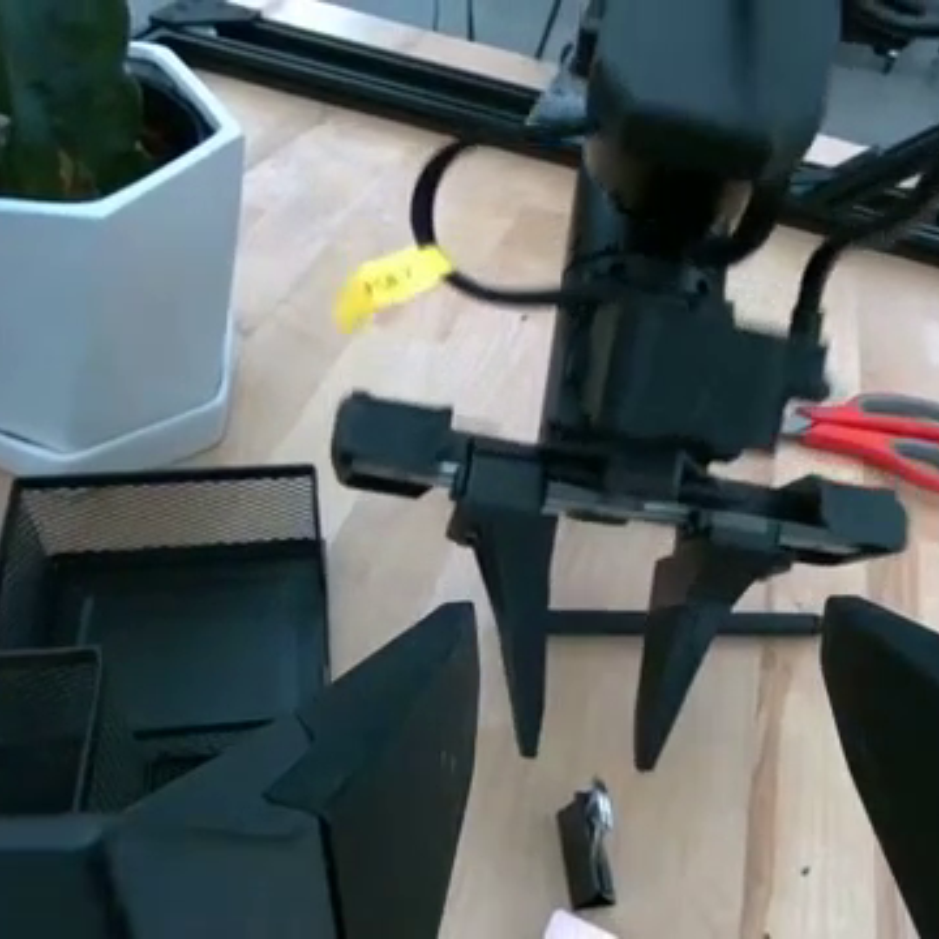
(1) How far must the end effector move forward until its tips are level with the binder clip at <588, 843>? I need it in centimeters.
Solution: 12.7
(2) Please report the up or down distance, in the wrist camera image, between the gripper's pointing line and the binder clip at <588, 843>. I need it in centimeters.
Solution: down 15.6
